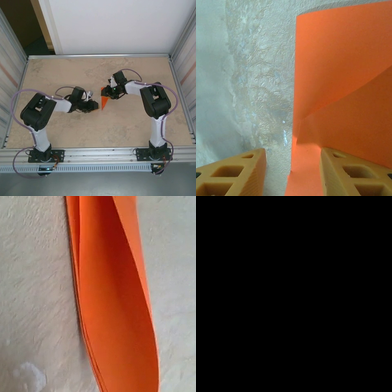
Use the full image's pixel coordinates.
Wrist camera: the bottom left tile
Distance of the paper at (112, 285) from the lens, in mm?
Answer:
That's 112 millimetres.
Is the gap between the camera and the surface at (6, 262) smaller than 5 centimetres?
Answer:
No.
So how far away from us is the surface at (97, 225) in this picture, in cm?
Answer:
Close to 10.6 centimetres.
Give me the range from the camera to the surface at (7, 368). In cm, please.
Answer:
Somewhere near 8.7 centimetres.
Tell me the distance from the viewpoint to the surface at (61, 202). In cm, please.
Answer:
The surface at (61, 202) sits about 9.8 centimetres away.
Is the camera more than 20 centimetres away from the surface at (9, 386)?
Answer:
No.
